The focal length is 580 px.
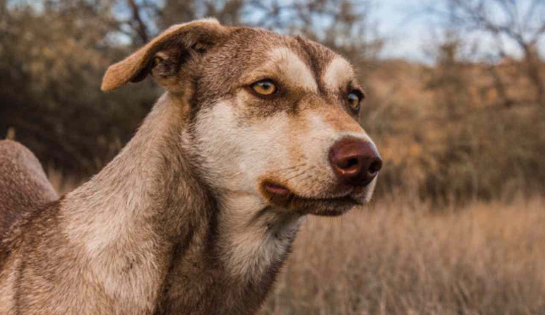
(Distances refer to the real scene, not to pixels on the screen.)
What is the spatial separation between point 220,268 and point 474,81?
10.6 meters

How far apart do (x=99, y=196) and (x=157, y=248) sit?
42cm

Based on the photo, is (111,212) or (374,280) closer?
(111,212)

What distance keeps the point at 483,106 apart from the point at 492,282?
7.69 meters

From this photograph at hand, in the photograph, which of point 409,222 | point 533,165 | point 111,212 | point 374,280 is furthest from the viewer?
point 533,165

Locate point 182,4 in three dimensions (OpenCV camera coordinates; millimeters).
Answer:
(-1477, -2509, 9439)

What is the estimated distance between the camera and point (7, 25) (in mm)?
9177

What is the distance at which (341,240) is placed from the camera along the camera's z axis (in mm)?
4949

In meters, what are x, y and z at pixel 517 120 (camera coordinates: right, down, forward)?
(4.87, -0.74, 11.45)

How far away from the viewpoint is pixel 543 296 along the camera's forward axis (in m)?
4.78

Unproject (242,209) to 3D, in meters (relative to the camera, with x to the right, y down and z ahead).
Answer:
(-0.14, 0.24, 2.69)

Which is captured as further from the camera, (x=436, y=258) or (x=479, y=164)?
(x=479, y=164)

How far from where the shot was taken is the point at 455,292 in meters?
4.34

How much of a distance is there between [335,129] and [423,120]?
10.1m

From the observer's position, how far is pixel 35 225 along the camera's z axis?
2.79 metres

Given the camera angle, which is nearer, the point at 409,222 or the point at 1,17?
the point at 409,222

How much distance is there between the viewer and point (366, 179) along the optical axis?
2.38m

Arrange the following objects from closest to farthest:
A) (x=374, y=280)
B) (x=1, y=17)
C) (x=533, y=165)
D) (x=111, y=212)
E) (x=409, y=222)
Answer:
(x=111, y=212), (x=374, y=280), (x=409, y=222), (x=1, y=17), (x=533, y=165)

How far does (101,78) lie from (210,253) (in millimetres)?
7368

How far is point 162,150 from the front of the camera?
2.64 meters

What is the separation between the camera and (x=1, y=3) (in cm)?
893

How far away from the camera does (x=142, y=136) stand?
271cm

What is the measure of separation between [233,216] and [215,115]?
1.57 ft
